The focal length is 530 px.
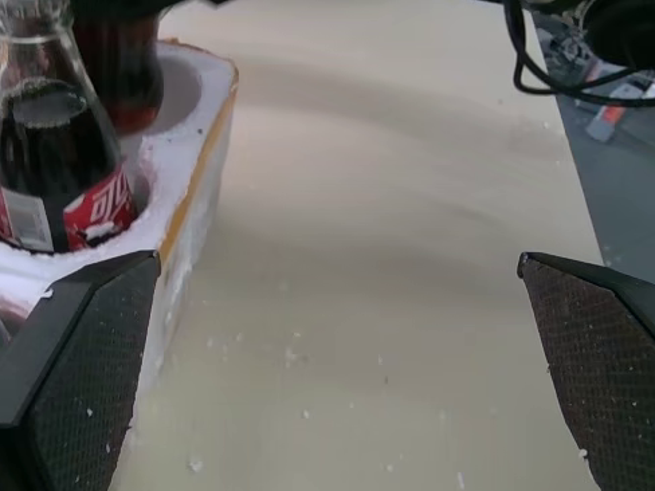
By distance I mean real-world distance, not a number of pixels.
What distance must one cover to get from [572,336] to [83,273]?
0.079 m

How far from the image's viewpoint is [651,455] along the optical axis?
6.9 centimetres

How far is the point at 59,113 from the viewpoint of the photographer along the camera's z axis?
0.552ft

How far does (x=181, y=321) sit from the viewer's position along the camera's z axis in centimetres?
28.5

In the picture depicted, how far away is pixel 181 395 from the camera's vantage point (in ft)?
0.848

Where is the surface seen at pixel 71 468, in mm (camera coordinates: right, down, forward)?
(-31, 27, 63)

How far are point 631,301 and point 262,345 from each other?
0.749ft

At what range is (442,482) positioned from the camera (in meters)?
0.258

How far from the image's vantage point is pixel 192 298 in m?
0.295

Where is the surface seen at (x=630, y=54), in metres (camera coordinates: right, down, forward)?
(0.157, -0.100, 0.280)

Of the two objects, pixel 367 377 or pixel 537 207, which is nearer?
pixel 367 377

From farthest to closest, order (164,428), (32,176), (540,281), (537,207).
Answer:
(537,207) > (164,428) > (32,176) > (540,281)

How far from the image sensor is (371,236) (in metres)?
0.355

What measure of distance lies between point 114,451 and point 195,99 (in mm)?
213

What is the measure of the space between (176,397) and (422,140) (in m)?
0.288

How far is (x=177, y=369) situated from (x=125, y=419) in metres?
0.194

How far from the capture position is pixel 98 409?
0.071 metres

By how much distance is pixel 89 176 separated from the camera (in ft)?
0.603

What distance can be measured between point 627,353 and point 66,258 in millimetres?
180

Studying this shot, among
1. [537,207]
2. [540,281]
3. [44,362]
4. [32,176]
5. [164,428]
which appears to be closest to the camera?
[44,362]

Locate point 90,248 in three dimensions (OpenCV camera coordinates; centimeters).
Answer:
(-9.0, 0.1, 19.6)

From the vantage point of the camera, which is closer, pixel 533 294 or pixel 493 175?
pixel 533 294

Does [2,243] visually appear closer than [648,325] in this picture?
No
